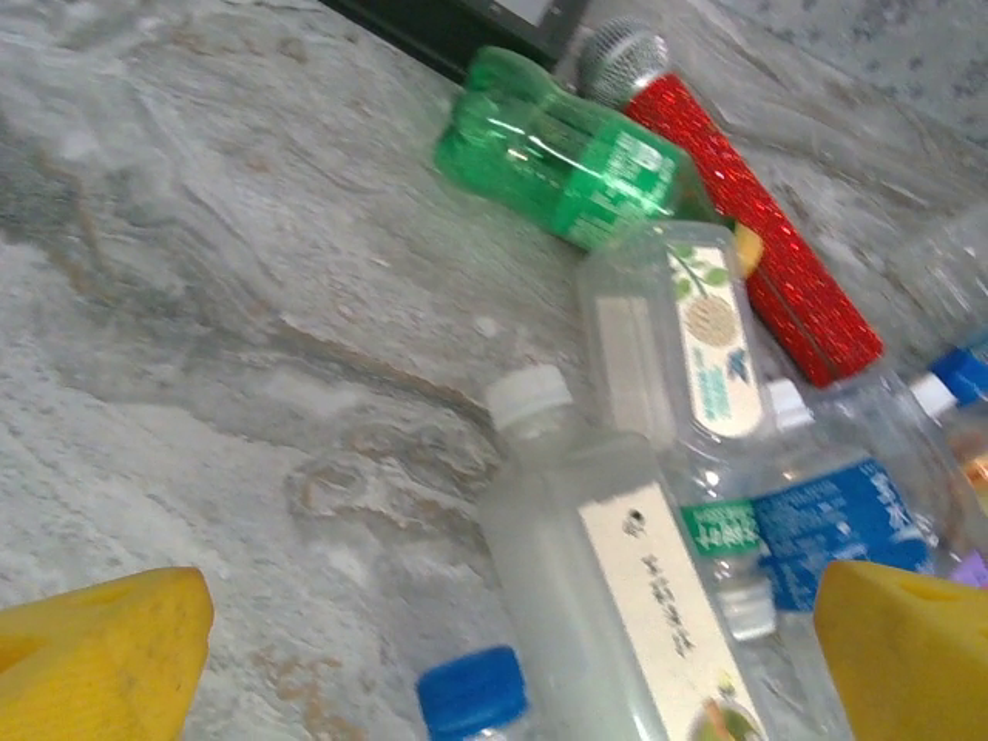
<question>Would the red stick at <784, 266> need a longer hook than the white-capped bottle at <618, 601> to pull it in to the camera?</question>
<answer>Yes</answer>
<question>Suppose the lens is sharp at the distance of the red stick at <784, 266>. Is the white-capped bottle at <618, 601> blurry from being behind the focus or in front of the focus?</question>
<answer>In front of the focus</answer>
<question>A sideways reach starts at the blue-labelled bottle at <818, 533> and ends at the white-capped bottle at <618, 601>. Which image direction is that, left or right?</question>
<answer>Left</answer>
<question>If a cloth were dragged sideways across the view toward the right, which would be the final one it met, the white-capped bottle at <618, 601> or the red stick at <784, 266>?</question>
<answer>The red stick</answer>
